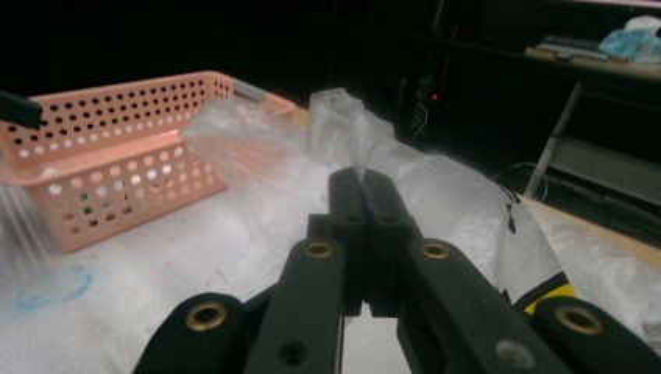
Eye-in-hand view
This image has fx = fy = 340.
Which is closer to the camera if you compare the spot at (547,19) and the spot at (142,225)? The spot at (142,225).
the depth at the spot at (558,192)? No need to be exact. 5 feet.
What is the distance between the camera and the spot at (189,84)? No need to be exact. 2 feet.
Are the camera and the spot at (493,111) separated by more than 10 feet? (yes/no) No.
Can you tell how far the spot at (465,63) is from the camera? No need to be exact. 6 feet.
